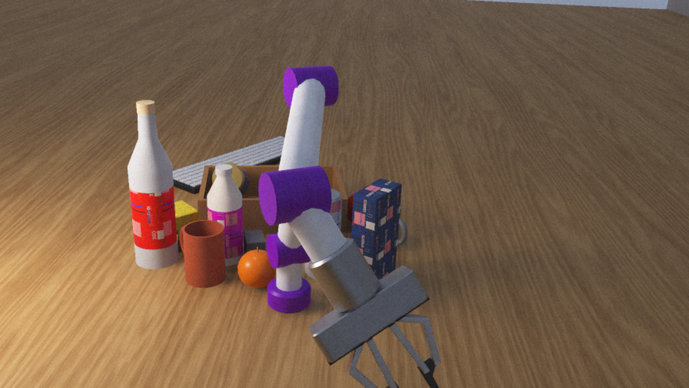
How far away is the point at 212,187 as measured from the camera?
1.210 meters

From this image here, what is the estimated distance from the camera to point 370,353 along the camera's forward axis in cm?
101.6

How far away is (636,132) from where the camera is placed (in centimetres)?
216.0

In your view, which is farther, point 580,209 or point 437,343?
point 580,209

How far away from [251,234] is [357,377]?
1.943 feet

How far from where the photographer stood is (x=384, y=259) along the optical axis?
119.2 cm

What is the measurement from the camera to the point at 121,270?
121.6cm

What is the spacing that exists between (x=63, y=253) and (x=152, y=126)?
323 mm

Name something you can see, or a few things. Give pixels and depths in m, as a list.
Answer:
- box (377, 224): 1.136 m
- mug (204, 253): 1.147 m
- bottle (151, 195): 1.170 m

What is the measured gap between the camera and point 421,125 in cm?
213.4

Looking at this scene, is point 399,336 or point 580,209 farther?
point 580,209

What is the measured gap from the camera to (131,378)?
0.941m

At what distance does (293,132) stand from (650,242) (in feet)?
3.152

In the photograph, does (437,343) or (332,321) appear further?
(437,343)

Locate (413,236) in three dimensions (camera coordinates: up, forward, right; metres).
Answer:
(-0.088, 1.393, 0.142)

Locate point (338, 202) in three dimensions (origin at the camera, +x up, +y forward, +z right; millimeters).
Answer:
(-15, 1284, -11)

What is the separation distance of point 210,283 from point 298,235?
0.521 meters

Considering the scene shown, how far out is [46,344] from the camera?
100.5 cm
